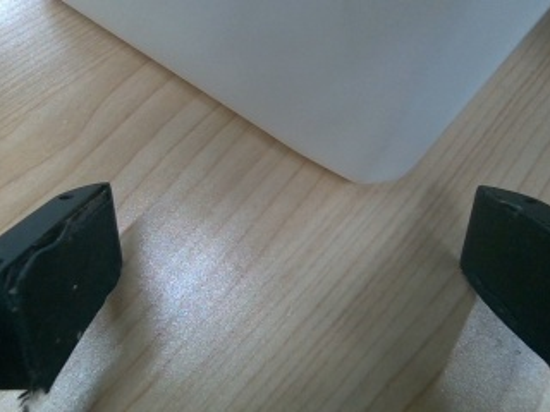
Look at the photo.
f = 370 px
From the camera's point of view, which is nearer: the point at column 97, row 139 or the point at column 121, row 375? the point at column 121, row 375
From the camera's point of view, which is nearer: the point at column 375, row 181 or the point at column 542, row 212? the point at column 542, row 212
From the camera's point of view, which is nearer: the point at column 148, row 81 or the point at column 213, row 311? the point at column 213, row 311
